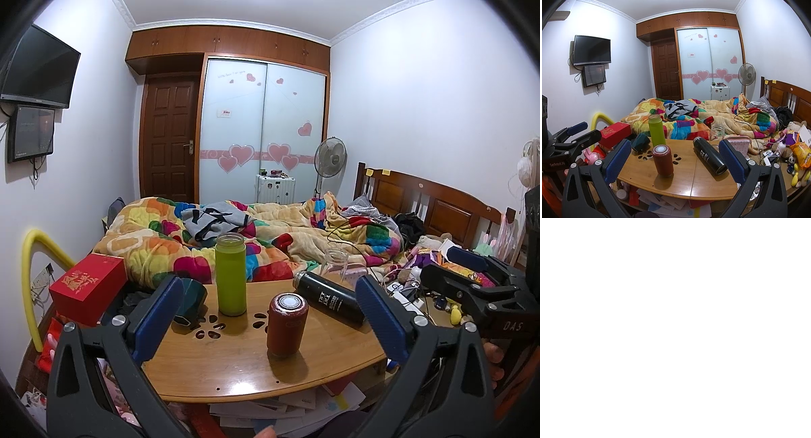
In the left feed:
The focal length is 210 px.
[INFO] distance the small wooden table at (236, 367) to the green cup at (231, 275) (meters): 0.184
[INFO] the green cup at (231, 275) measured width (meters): 0.062
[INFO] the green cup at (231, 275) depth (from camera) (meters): 0.397
